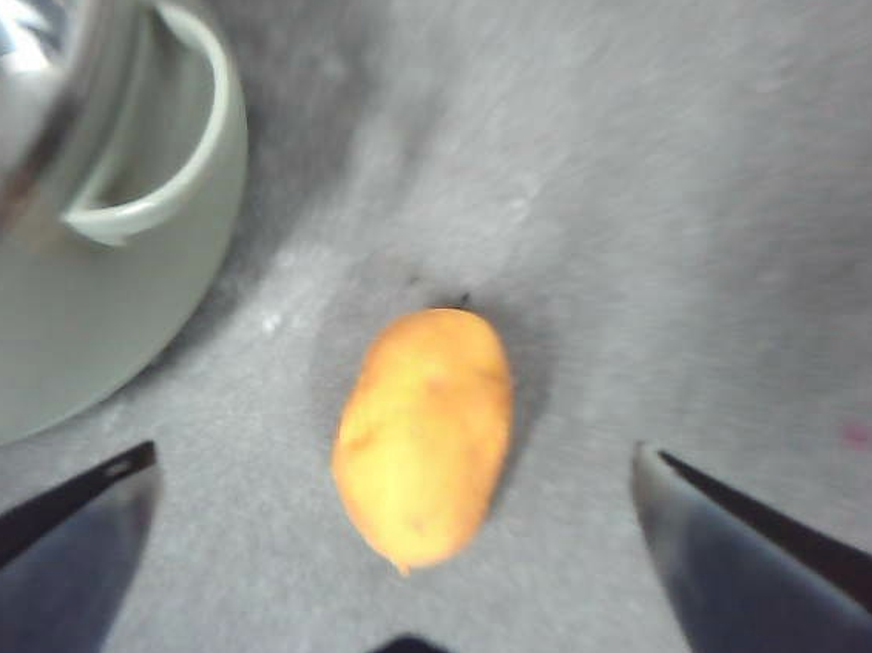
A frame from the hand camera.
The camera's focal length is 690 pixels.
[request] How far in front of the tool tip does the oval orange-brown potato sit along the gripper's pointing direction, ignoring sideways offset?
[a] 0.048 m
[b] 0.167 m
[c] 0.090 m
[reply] [c]
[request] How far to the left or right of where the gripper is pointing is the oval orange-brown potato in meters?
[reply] 0.008 m to the right
